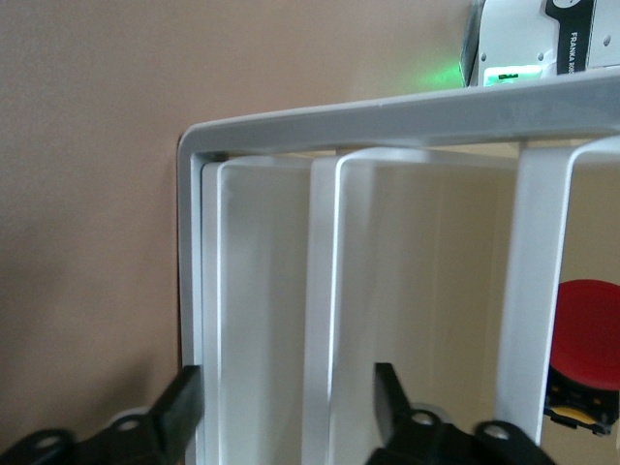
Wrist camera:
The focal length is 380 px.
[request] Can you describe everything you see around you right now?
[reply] A white container with a grey rim and several compartments stands against a plain brown surface, and my two black gripper fingers show at the bottom. A rounded red object with a black and yellow base sits in view on the right. At the top right is part of a white device with a green light and a black label with white lettering.
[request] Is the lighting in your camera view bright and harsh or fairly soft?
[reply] Fairly soft, a little dim
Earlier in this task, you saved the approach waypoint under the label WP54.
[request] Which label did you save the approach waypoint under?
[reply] WP54
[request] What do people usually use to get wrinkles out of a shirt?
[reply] A clothes iron
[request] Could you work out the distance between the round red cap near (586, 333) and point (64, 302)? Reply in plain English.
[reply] A string stretched from the round red cap near (586, 333) to point (64, 302) would measure 18.8 centimeters.
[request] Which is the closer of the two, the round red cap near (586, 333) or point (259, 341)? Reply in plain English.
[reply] Looking at the round red cap near (586, 333) and point (259, 341), what sits nearer the lens is the round red cap near (586, 333).
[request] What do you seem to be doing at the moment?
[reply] Reaching toward a divided white container
